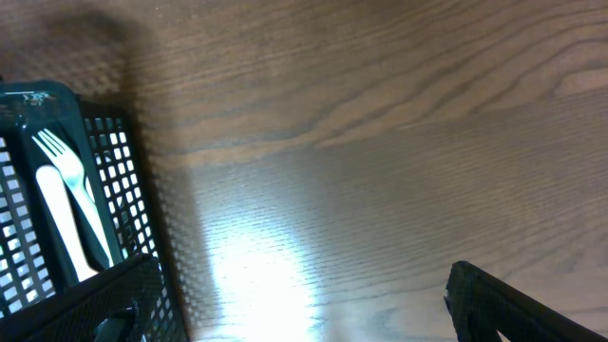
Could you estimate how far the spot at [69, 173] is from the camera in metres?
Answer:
0.278 m
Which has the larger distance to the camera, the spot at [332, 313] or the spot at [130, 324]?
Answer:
the spot at [332, 313]
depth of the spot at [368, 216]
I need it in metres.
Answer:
0.300 m
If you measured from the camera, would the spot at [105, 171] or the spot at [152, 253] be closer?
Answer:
the spot at [105, 171]
